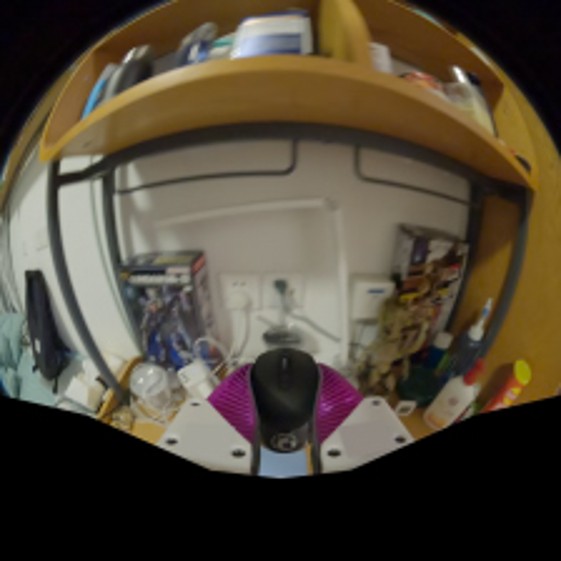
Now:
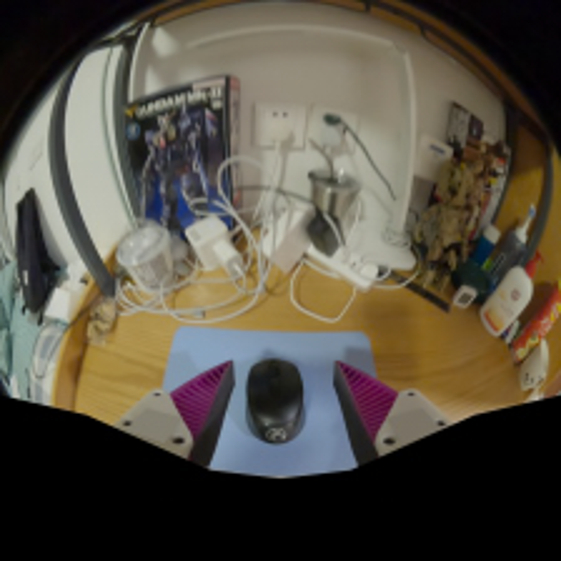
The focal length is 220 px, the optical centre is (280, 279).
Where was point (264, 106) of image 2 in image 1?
[226, 277]
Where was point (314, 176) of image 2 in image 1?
[267, 336]
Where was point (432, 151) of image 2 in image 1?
[370, 294]
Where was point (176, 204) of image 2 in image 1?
[170, 350]
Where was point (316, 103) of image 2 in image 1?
[267, 270]
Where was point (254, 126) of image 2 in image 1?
[221, 292]
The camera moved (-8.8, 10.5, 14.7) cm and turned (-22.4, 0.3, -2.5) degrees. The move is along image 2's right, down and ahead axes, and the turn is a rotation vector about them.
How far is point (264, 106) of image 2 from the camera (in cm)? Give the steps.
Same point in image 1: (226, 277)
Lens distortion: too large to triangulate
Depth ≈ 28.3 cm
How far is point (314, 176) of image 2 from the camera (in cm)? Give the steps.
Same point in image 1: (267, 336)
Lens distortion: too large to triangulate
Depth ≈ 32.5 cm
